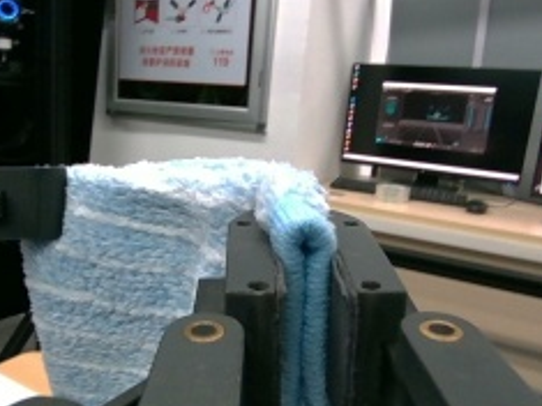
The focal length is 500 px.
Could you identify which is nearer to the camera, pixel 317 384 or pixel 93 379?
pixel 317 384

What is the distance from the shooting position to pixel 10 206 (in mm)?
156

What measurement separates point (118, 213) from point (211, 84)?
148.3cm

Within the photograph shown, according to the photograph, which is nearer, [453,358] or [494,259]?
[453,358]

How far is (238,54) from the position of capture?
1.526 meters

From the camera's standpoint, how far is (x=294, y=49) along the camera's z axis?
4.800 ft

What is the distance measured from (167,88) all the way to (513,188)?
3.925 feet

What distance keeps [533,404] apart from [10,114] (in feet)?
5.690

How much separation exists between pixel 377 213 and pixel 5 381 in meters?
1.034

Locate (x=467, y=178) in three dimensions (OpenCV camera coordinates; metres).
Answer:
(0.658, -0.081, 1.718)

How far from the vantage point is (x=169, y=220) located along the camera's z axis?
14.4cm

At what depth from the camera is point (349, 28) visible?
1744 millimetres

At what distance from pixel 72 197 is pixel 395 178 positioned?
5.940 feet

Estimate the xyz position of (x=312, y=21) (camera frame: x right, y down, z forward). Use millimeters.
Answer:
(117, -520, 1463)

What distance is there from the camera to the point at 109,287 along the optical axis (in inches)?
6.25

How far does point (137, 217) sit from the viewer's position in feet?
0.495

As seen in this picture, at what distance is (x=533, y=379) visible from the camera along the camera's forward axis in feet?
4.411

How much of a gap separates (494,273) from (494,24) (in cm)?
110.6

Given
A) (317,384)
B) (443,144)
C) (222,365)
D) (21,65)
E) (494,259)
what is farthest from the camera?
(443,144)

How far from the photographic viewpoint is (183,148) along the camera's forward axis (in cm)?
166.9

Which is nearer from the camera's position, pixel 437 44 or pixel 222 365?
pixel 222 365

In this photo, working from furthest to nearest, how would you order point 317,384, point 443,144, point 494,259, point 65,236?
point 443,144, point 494,259, point 65,236, point 317,384

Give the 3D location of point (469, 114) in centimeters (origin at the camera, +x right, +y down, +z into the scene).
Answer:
(65.0, -29.1, 168.3)
